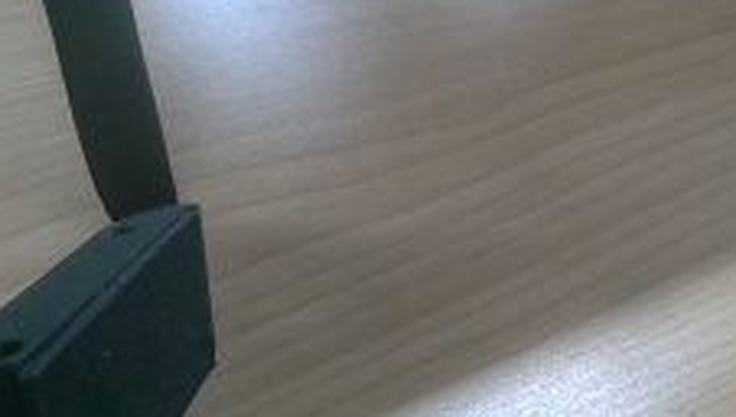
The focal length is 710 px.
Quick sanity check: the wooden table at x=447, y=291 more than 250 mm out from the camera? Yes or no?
No.
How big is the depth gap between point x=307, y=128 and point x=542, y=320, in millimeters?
About 42 mm.
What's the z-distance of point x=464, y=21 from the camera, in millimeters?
About 229 mm.
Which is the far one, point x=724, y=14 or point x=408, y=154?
Point x=724, y=14.
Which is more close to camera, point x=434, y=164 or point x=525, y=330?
Point x=525, y=330.
